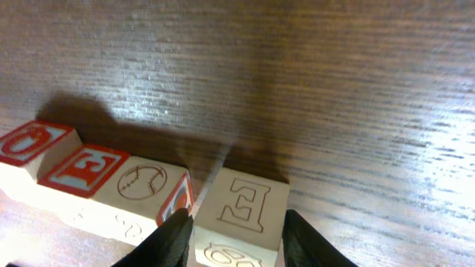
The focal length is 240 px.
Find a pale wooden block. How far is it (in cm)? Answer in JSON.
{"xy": [241, 212], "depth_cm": 8.5}
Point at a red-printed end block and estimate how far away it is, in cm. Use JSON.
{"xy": [82, 173], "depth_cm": 10.8}
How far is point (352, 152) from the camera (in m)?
0.083
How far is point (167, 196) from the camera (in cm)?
9.9
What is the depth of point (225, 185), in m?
0.096
